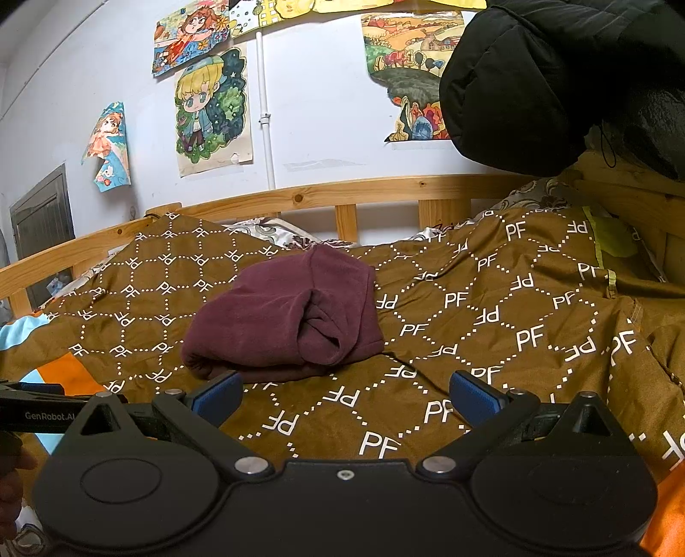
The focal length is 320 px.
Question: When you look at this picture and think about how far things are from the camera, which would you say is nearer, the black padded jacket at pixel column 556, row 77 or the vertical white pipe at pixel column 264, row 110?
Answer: the black padded jacket

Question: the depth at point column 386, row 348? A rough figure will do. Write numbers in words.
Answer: thirty-nine centimetres

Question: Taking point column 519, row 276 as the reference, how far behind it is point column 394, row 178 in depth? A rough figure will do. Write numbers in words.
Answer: twenty-eight centimetres

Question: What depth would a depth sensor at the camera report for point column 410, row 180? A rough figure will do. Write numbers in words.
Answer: sixty-seven centimetres

